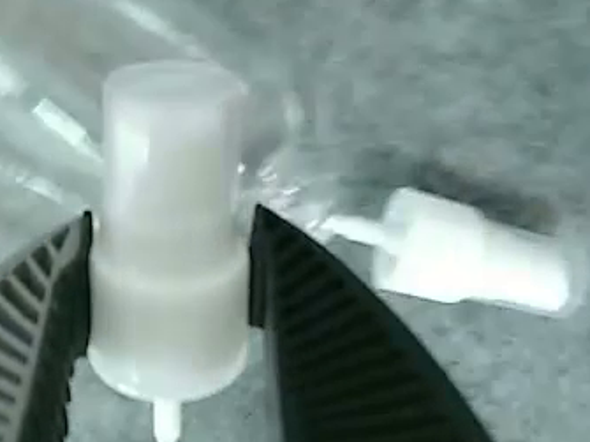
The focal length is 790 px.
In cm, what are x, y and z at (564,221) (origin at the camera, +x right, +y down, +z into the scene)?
(6.3, 0.0, 20.0)

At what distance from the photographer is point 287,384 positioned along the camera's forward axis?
0.318 feet

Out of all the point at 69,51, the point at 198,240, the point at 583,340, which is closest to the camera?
the point at 198,240

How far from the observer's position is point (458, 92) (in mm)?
188

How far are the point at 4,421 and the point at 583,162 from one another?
0.150 meters

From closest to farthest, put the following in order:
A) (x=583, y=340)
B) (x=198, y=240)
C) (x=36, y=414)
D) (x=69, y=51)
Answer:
(x=36, y=414) → (x=198, y=240) → (x=69, y=51) → (x=583, y=340)

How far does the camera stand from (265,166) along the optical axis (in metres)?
0.191

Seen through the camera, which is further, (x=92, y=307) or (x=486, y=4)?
(x=486, y=4)

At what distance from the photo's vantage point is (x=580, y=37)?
185 mm

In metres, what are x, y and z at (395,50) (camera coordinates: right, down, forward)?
(0.023, -0.039, 0.183)

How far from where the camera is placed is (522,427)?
218mm

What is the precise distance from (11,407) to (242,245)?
0.145 feet

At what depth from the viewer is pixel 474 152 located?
19.3 cm

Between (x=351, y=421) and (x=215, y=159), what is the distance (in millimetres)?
39

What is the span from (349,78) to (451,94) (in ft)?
0.078

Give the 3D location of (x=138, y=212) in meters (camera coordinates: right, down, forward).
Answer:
(-0.022, -0.001, 0.112)

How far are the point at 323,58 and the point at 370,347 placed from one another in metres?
0.096

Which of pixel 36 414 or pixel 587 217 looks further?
pixel 587 217

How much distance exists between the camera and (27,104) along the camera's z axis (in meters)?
0.184

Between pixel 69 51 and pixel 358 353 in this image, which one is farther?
pixel 69 51

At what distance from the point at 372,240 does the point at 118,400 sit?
0.255 feet

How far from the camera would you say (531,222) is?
0.200m

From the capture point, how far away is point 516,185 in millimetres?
196
